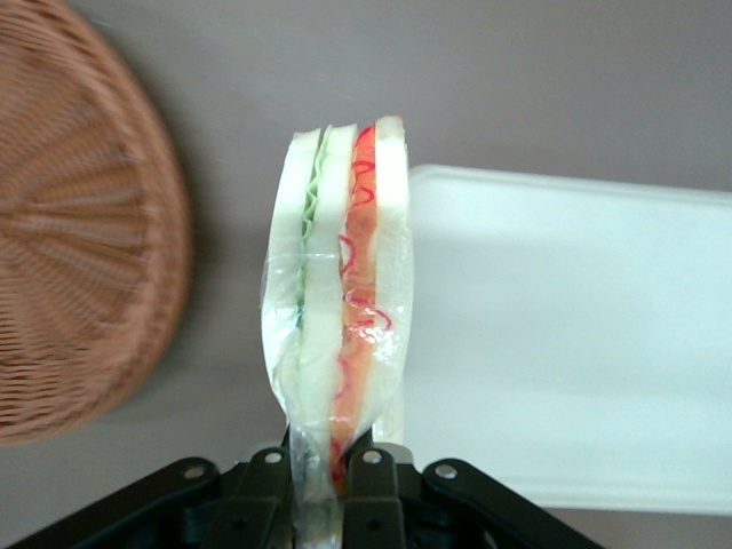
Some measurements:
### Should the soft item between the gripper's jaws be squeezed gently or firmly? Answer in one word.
Gently

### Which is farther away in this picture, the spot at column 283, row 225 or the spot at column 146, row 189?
The spot at column 146, row 189

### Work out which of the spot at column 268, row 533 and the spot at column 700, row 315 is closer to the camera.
The spot at column 268, row 533

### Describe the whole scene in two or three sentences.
A black gripper holds a sandwich in clear wrapping above a grey surface. A round brown wicker basket is partly visible on the left, and a white rectangular tray lies on the right.

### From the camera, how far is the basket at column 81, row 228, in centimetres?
29.5 cm

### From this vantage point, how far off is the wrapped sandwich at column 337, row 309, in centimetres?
13.0 cm

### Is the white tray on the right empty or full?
The visible part of the white tray is empty.

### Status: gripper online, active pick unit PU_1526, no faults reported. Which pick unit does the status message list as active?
The active pick unit is PU_1526.

